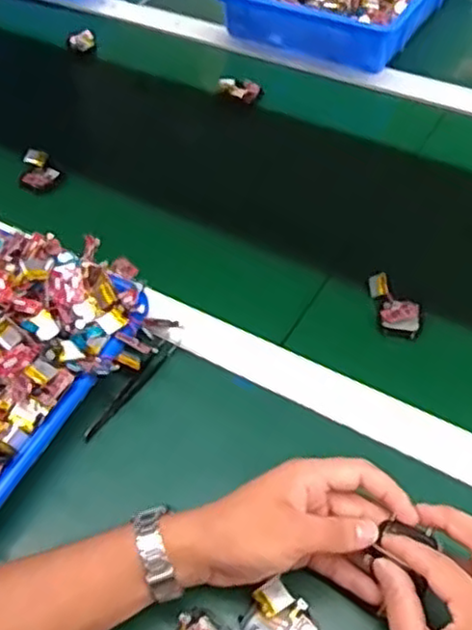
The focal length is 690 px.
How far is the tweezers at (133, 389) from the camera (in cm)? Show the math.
Opposite edges: (171, 343), (84, 441)
True size across the view ≈ 10.8 cm
Apparent size = sqrt((171 - 84)^2 + (441 - 343)^2) = 131 px
Distance = focal length * true size / apparent size = 690 * 10.8 / 131 = 56.9 cm
